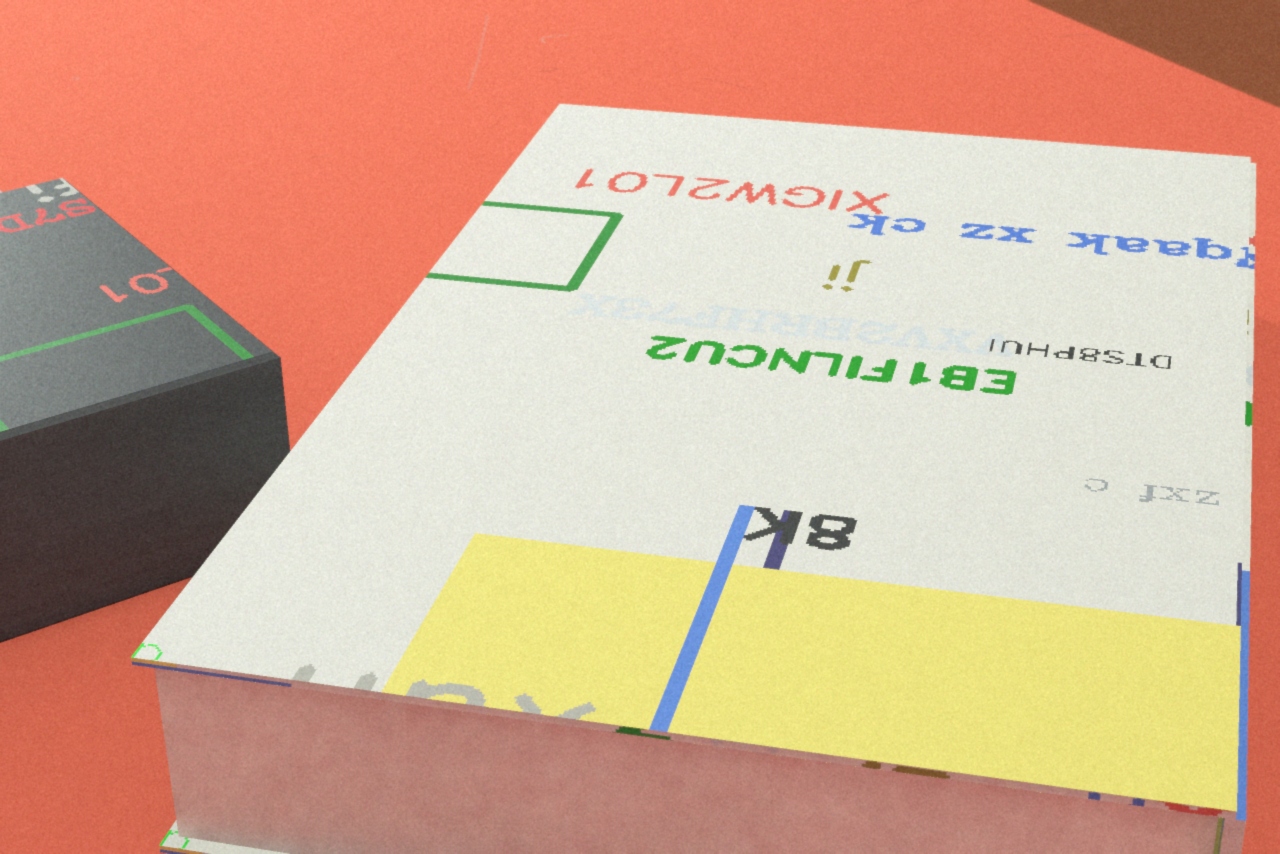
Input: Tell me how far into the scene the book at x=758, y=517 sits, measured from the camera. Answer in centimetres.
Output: 26.4 cm
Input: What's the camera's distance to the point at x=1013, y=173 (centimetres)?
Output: 35.6 cm
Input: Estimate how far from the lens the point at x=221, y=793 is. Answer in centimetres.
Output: 25.0 cm
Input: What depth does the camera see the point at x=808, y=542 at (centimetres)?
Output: 25.9 cm
